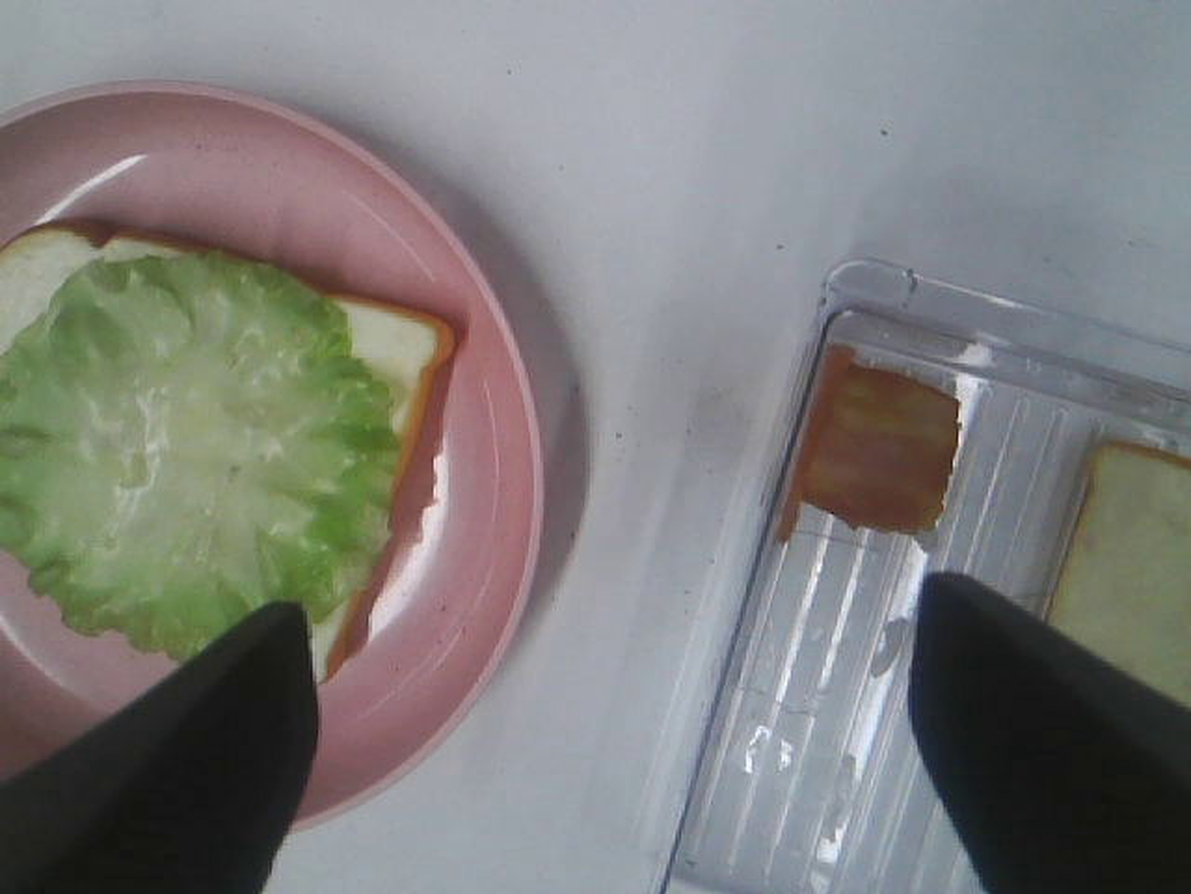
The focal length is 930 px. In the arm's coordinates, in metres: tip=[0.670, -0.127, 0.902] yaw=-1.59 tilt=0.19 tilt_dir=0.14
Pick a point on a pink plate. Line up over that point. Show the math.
Pink plate: pixel (213, 166)
Spot straight below the gripper: (599, 423)
Offset right in the picture ≈ -0.115 m
Offset up in the picture ≈ 0.074 m
Picture right, in the arm's axes = (cos(yaw), sin(yaw)) = (cos(-1.59), sin(-1.59)) = (-0.019, -1.000)
Picture up, in the arm's axes = (-sin(yaw), cos(yaw)) = (1.000, -0.019)
Move = offset right × picture right + offset up × picture up = -0.115 × (-0.019, -1.000) + 0.074 × (1.000, -0.019) = (0.076, 0.114) m
New position = tip + move = (0.670, -0.127) + (0.076, 0.114) = (0.746, -0.013) m
Length of the move = √(0.076² + 0.114²) = 0.137 m
Lined up to begin with (within 0.02 m)? 0.137 ≥ 0.02, so no
